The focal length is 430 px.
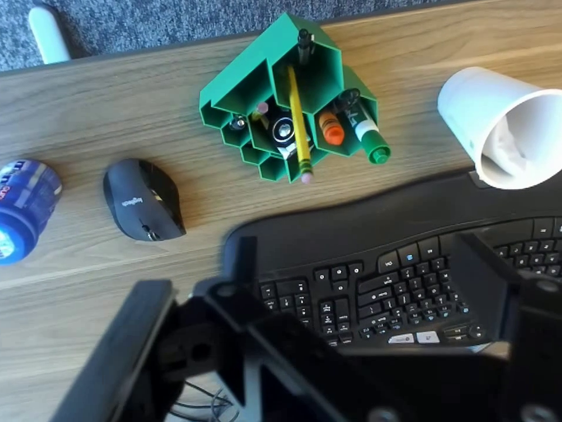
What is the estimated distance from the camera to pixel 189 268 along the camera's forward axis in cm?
52.7

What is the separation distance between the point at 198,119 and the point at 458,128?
0.24 metres

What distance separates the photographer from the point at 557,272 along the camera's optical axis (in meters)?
0.53

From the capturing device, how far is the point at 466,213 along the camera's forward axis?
1.577 ft

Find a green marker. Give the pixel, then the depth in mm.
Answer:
[374, 144], 325 mm

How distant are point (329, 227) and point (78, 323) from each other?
0.35 metres

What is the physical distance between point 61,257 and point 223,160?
227 mm

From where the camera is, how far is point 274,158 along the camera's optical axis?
1.381ft

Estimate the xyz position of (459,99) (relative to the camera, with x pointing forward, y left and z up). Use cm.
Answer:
(38.8, -16.2, 10.1)

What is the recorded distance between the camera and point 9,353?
57.9 centimetres

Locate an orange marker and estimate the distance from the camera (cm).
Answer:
(330, 129), 31.9 cm

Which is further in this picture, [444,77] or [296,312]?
[296,312]

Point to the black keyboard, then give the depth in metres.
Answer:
(340, 240), 0.492 metres

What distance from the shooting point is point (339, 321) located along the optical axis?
1.750 ft

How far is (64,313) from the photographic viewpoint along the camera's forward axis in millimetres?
549

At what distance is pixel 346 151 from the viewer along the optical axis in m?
0.36

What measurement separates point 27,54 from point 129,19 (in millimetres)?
267

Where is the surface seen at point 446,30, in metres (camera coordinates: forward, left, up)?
(0.394, -0.152, 0.166)

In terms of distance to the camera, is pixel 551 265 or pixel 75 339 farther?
pixel 75 339

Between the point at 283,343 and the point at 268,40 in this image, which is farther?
the point at 268,40
